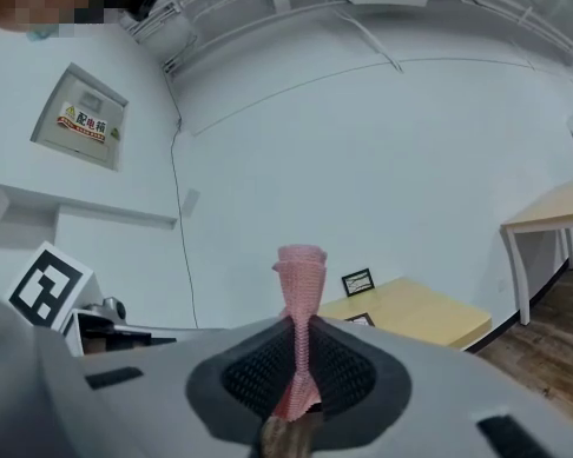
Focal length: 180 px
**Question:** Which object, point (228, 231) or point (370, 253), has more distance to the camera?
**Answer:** point (228, 231)

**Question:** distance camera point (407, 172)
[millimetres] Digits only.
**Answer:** 815

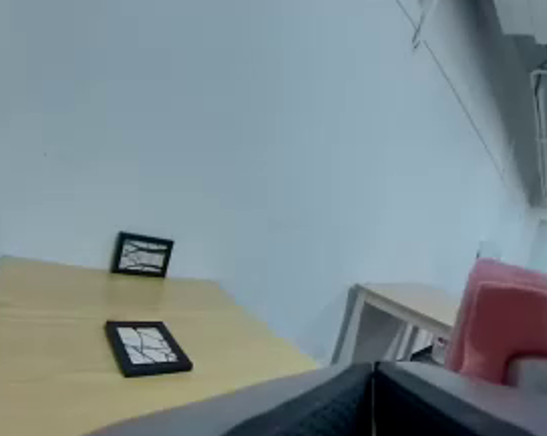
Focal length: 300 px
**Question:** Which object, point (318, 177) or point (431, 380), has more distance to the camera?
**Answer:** point (318, 177)

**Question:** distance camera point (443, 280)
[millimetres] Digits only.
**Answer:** 2086

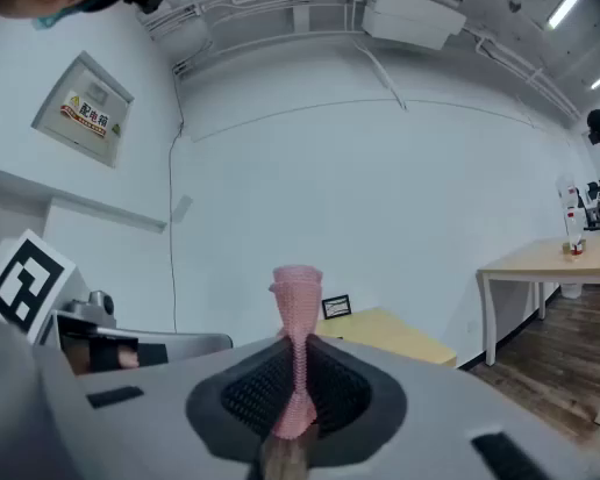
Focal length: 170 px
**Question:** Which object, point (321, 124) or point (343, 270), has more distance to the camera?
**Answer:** point (321, 124)

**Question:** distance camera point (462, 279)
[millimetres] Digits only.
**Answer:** 829

